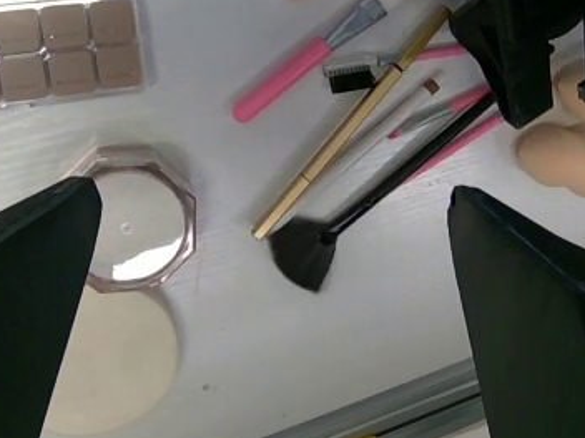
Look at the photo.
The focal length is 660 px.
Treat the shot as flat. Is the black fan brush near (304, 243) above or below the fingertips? below
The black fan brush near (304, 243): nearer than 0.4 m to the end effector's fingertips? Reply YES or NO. YES
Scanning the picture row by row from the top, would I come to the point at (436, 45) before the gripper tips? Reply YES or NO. YES
